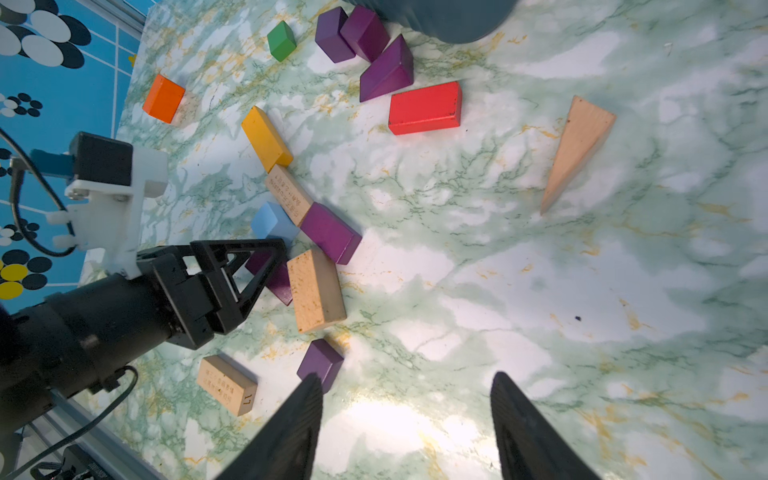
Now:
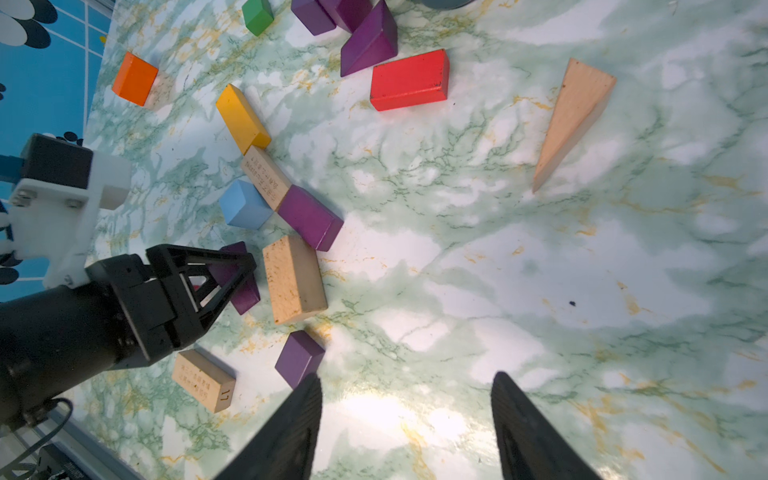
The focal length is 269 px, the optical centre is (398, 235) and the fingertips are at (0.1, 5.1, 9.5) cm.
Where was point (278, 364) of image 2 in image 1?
[300, 370]
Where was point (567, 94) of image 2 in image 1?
[572, 128]
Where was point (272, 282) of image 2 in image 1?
[296, 293]
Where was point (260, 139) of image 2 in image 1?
[283, 158]
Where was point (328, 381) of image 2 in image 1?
[347, 387]
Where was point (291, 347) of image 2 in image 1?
[312, 355]
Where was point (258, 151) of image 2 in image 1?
[281, 169]
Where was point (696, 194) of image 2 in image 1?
[691, 220]
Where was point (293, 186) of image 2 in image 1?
[314, 203]
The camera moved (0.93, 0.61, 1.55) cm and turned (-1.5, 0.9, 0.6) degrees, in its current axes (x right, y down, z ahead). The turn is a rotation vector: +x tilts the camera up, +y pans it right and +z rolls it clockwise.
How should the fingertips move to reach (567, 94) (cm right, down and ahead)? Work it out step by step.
In image 1: (572, 128)
Lens distortion: small
Corrected for the turn = (572, 128) rotated by (1.5, -0.9, -0.6) degrees = (567, 119)
Disparity in y = 119 - 94 = 25 px
Pixels from centre = 119 - 235 = -116 px
Depth = (focal length × move down - pixels from centre × move ahead) / disparity = (269 × 0.61 - (-116) × 1.55) / 25 = (164.09 - (-179.8)) / 25 = 343.89 / 25 = 13.8 cm
Right of the camera ≈ 8.6 cm
Down from the camera ≈ -6.7 cm
Offset = (right, down, depth) - fingertips = (8.6, -6.7, 13.8) - (0.1, 5.1, 9.5) = (8.5, -11.8, 4.3) cm
Would the fingertips close on that exact spot? no
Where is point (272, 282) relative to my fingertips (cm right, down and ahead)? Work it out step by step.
In image 1: (296, 293)
Lens distortion: small
Corrected for the turn = (296, 293) rotated by (1.5, -0.9, -0.6) degrees = (292, 287)
Disparity in x = 292 - 272 = 20 px
Pixels from centre = 292 - 398 = -106 px
Depth = (focal length × move right - pixels from centre × move ahead) / disparity = (269 × 0.93 - (-106) × 1.55) / 20 = (250.17 - (-164.3)) / 20 = 414.47 / 20 = 20.7 cm
Right of the camera ≈ -9.8 cm
Down from the camera ≈ 3.4 cm
Offset = (right, down, depth) - fingertips = (-9.8, 3.4, 20.7) - (0.1, 5.1, 9.5) = (-9.9, -1.7, 11.2) cm
Would the fingertips close on that exact spot? no
